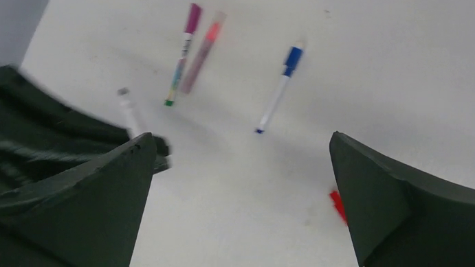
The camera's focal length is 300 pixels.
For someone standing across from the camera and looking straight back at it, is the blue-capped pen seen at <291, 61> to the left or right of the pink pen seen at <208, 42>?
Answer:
left
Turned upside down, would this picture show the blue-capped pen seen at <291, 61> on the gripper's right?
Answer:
no
